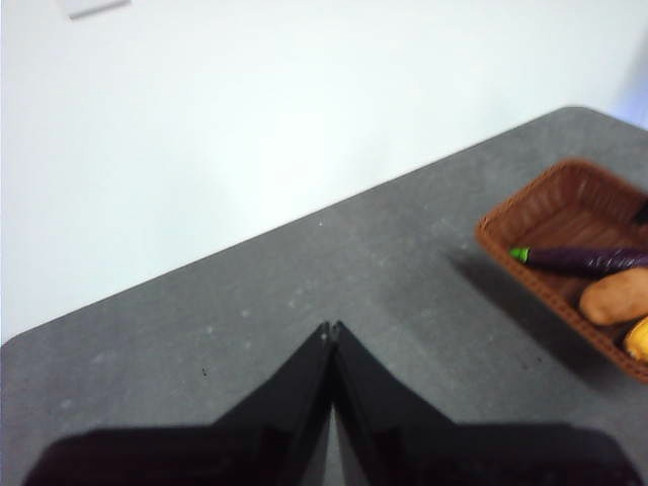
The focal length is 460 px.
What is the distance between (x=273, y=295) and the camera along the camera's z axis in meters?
0.830

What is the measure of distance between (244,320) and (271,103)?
14.98 inches

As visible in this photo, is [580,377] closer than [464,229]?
Yes

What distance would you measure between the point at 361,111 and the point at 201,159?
0.321m

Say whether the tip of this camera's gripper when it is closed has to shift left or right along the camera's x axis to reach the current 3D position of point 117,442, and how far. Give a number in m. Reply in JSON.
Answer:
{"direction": "left", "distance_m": 0.025}

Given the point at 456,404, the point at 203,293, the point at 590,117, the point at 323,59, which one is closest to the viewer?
the point at 456,404

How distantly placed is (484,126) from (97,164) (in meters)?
0.823

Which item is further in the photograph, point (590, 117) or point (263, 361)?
point (590, 117)

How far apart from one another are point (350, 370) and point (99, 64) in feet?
2.303

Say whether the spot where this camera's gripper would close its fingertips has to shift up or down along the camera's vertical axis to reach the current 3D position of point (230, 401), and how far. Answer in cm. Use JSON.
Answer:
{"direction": "down", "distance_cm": 20.4}

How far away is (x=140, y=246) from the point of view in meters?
0.864

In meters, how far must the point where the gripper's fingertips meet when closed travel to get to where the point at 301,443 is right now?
0.051

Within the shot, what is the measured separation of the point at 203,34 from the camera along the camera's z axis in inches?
27.03

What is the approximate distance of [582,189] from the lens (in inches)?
27.64

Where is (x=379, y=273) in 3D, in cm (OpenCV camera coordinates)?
(8.6, 5.4, 82.9)

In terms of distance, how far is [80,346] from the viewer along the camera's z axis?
2.643 feet

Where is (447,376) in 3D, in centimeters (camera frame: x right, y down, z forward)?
(16.2, 18.6, 64.6)

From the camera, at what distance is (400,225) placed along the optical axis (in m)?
0.921

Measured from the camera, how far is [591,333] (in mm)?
521

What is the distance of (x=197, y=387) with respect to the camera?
0.703 meters

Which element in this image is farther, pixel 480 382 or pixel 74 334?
pixel 74 334

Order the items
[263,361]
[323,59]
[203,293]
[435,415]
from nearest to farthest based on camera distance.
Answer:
[435,415]
[263,361]
[323,59]
[203,293]

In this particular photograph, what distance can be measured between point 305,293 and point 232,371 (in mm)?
186

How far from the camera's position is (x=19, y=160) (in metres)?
0.679

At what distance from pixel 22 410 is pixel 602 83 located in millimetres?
1418

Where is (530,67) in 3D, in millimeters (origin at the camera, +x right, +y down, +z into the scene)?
(441, -393, 1028)

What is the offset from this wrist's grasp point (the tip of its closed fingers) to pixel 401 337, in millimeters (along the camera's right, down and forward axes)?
(108, 119, 580)
